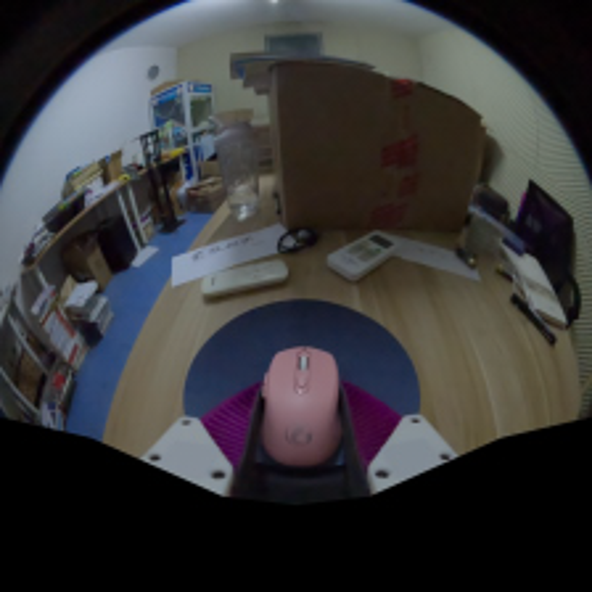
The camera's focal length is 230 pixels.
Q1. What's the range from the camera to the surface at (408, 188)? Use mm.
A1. About 353 mm.

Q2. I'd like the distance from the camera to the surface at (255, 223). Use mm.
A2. About 461 mm.

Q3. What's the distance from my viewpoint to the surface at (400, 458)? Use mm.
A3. About 65 mm.

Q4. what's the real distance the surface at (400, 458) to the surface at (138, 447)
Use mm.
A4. About 232 mm.

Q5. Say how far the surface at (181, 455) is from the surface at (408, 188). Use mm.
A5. About 459 mm.

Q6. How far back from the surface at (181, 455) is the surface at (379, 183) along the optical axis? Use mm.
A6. About 281 mm.

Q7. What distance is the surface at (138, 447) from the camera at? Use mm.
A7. About 147 mm.

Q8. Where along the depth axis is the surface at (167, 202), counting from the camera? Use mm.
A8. About 1975 mm.

